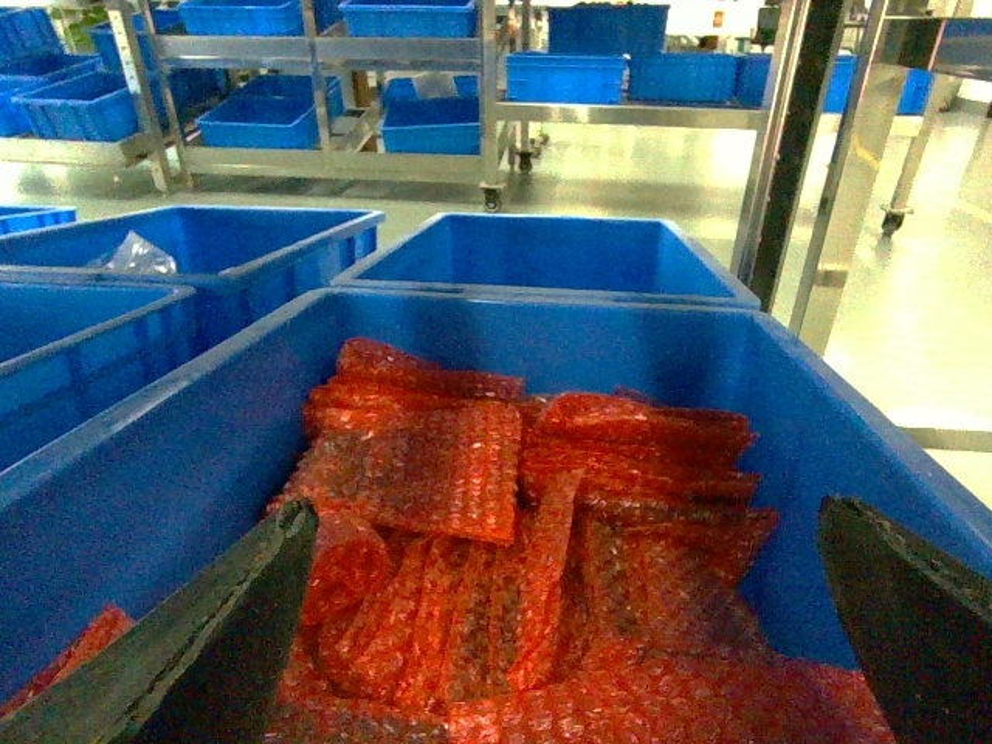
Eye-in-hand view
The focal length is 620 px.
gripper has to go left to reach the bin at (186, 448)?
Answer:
Yes.
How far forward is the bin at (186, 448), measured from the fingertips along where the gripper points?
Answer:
Looks like 6.5 in.
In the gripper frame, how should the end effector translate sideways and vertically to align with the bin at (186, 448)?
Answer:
You'd move 6.5 in left and 4.2 in down.
